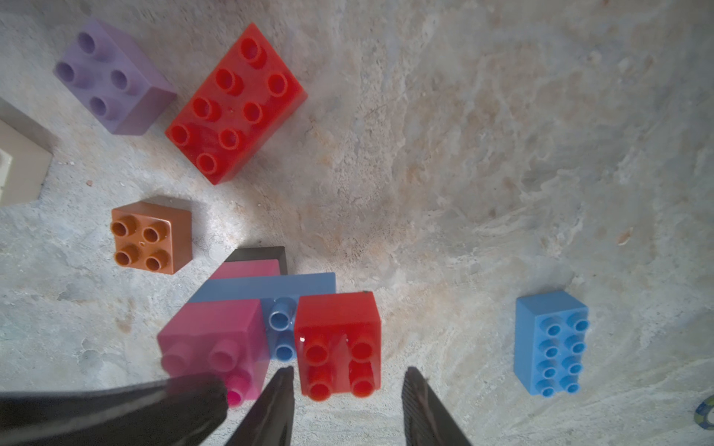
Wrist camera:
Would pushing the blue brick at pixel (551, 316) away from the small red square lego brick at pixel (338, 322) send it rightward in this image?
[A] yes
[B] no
[A]
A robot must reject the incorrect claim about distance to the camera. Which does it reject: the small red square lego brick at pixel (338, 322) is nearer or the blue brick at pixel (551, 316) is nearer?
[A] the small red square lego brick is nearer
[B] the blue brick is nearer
[B]
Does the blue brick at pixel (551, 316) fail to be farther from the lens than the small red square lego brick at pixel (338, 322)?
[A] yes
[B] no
[B]
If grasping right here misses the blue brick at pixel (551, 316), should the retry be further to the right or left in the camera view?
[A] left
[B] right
[B]
